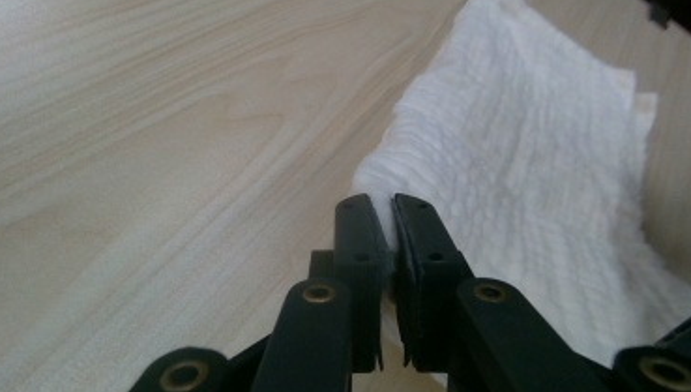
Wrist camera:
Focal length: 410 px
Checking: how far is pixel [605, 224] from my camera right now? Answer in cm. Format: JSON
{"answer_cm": 21.5}
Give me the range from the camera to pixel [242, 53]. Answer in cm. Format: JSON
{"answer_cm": 18.8}
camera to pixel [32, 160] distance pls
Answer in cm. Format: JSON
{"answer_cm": 13.1}
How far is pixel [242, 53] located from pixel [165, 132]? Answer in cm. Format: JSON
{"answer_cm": 5.8}
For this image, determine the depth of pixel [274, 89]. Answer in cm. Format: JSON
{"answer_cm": 18.3}
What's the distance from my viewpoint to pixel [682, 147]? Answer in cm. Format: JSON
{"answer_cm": 29.2}
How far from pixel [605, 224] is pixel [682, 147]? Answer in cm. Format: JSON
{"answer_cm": 13.9}
